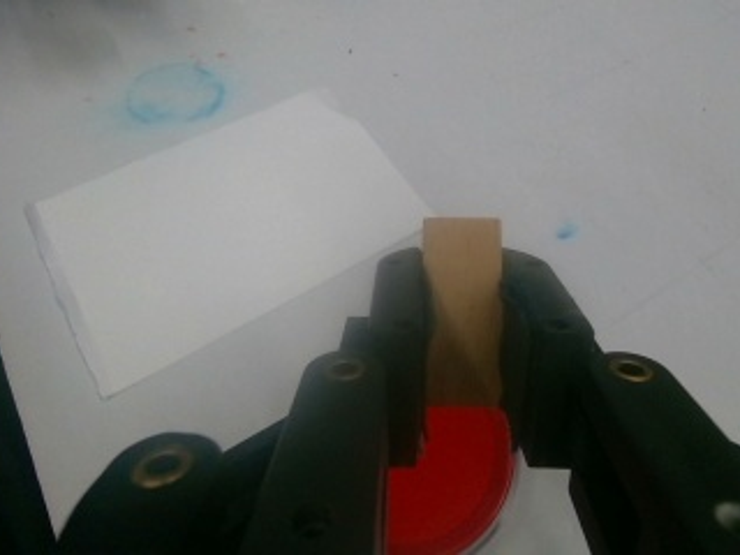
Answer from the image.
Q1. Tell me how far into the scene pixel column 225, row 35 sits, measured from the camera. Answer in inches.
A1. The depth is 11.4 inches.

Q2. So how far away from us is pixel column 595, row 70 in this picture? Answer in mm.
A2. Its depth is about 279 millimeters.

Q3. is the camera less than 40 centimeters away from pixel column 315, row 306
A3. Yes

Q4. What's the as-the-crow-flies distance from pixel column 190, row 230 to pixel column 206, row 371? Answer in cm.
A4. They're about 6.6 centimeters apart.

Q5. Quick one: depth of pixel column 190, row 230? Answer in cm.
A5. Somewhere near 22.7 centimeters.

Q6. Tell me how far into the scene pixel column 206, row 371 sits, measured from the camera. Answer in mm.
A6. Estimated at 196 millimeters.

